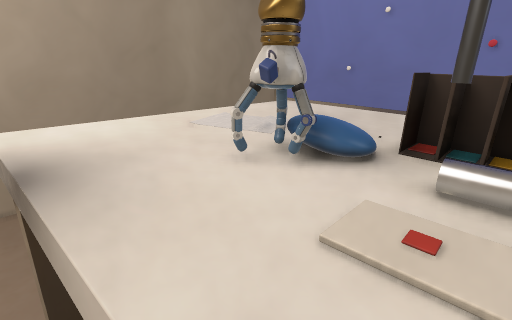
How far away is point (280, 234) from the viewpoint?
0.870 feet

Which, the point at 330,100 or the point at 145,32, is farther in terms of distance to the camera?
the point at 145,32

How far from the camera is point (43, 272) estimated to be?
624 mm

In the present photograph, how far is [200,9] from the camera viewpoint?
2.25 metres

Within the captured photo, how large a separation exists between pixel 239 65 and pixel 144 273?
8.707 ft

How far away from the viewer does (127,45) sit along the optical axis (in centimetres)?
191.7

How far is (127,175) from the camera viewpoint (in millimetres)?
392

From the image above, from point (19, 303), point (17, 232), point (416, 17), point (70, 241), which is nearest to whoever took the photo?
point (70, 241)

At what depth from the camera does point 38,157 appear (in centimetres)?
45.4

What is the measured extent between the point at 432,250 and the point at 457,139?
403 millimetres

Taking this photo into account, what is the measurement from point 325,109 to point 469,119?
21.31 inches

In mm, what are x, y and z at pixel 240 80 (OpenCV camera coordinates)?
(-148, -760, 2735)

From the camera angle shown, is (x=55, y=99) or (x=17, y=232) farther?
(x=55, y=99)

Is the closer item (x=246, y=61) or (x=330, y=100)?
(x=330, y=100)

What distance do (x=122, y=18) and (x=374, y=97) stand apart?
1635 mm

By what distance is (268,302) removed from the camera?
189mm

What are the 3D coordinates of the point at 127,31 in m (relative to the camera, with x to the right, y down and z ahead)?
(-0.852, -0.852, 1.896)

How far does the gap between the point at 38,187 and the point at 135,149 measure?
17.5 cm

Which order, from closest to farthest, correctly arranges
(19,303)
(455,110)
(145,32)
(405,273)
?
(405,273) → (455,110) → (19,303) → (145,32)

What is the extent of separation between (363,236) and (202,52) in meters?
2.37

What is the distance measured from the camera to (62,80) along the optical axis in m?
1.70

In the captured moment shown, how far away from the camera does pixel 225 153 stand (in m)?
0.50

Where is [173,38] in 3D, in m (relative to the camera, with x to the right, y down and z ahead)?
(-0.618, -0.910, 2.143)
